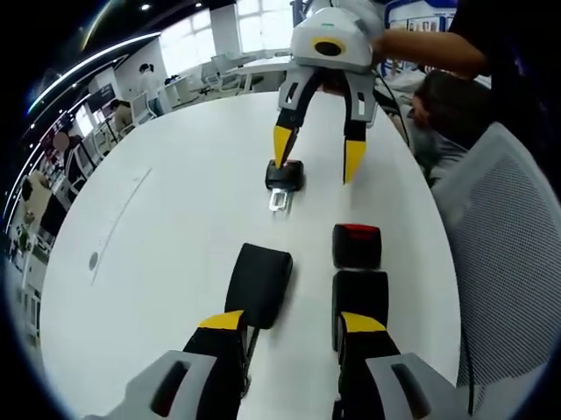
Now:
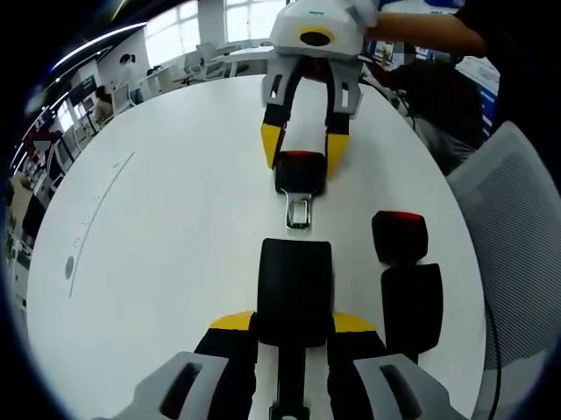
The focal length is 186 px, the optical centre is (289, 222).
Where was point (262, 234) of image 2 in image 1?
[245, 237]
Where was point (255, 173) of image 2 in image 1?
[247, 189]
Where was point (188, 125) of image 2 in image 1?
[201, 143]
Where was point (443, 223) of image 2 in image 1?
[419, 235]
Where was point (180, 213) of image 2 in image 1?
[188, 218]
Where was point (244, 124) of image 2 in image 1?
[246, 144]
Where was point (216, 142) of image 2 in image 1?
[221, 161]
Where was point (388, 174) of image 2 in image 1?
[366, 188]
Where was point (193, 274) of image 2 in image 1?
[193, 264]
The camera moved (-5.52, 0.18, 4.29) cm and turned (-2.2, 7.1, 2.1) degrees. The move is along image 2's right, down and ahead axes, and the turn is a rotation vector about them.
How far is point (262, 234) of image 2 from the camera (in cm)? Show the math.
In image 1: (245, 237)
Lens distortion: small
Corrected for the turn = (245, 237) rotated by (2.2, -7.1, -2.1) degrees = (220, 232)
Parallax in x = 220 − 262 = -42 px
Pixels from centre = 220 − 289 = -69 px
Depth = (focal length × move right − pixels from centre × move ahead) ÷ parallax = (186 × (-5.52) − (-69) × 4.29) ÷ (-42) = (-1026.72 − (-296.01)) ÷ (-42) = -730.71 ÷ (-42) = 17.4 cm
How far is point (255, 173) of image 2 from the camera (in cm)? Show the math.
In image 1: (247, 189)
Lens distortion: small
Corrected for the turn = (247, 189) rotated by (2.2, -7.1, -2.1) degrees = (220, 182)
Parallax in x = 220 − 255 = -35 px
Pixels from centre = 220 − 289 = -69 px
Depth = (focal length × move right − pixels from centre × move ahead) ÷ parallax = (186 × (-5.52) − (-69) × 4.29) ÷ (-35) = (-1026.72 − (-296.01)) ÷ (-35) = -730.71 ÷ (-35) = 20.9 cm
